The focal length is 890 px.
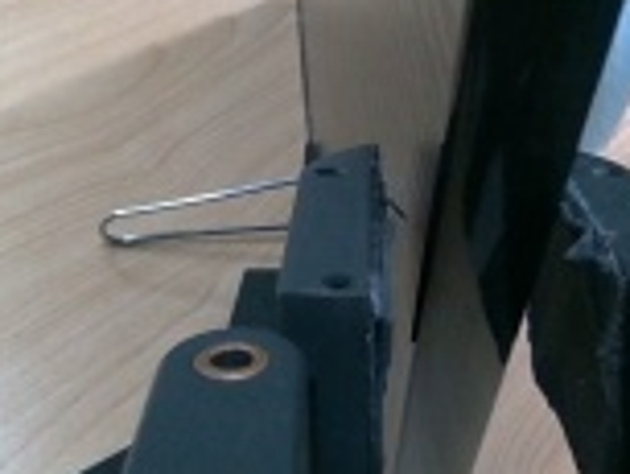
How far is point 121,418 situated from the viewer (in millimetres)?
259

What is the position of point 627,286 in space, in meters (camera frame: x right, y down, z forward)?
(0.027, 0.004, 0.076)

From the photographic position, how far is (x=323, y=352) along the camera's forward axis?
7.9cm

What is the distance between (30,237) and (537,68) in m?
0.246

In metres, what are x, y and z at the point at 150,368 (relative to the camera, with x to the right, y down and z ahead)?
(-0.049, 0.039, 0.271)

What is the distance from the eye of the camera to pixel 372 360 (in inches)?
3.22

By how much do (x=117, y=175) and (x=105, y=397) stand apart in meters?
0.086

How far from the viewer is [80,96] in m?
0.331

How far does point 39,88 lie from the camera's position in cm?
32.6

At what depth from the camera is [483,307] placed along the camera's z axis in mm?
85

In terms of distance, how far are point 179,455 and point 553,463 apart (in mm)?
253

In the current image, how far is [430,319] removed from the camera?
0.294 ft

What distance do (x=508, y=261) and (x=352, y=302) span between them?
1.5 cm

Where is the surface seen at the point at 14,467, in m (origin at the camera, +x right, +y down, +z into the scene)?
(-0.078, 0.060, 0.240)

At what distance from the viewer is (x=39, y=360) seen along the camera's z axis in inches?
10.28

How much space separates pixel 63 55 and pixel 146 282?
105 mm

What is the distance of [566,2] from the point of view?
0.198 ft

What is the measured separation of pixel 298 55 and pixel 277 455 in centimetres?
33.8
